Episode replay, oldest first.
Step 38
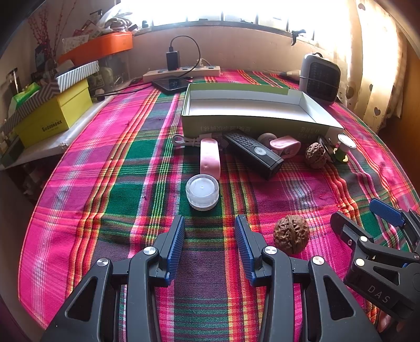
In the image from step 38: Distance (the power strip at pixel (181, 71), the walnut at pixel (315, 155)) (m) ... 0.458
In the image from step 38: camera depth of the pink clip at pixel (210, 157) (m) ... 0.146
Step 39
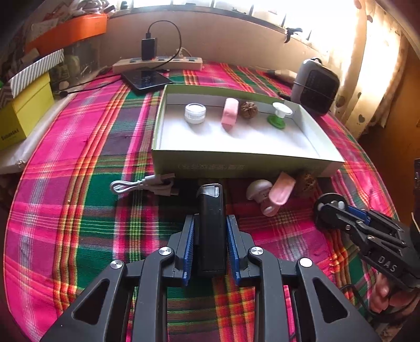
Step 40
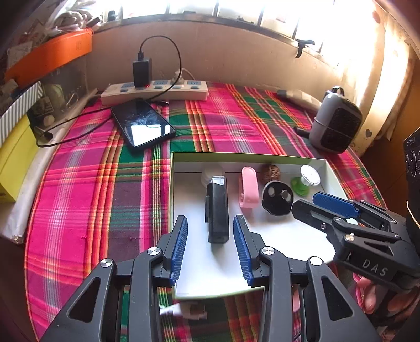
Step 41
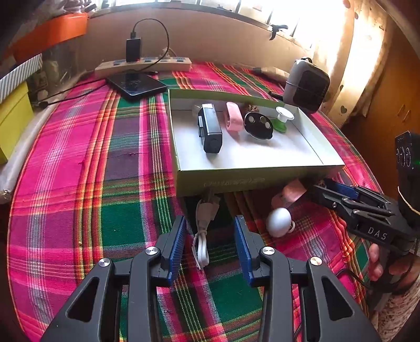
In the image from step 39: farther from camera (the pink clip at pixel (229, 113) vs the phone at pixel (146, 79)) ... phone
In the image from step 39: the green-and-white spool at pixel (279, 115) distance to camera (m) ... 0.226
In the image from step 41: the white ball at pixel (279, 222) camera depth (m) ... 0.122
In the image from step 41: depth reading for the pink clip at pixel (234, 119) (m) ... 0.195
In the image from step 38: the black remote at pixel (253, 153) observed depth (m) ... 0.150
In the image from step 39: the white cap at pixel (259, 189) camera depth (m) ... 0.134
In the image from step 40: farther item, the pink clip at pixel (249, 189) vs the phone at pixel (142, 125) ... phone
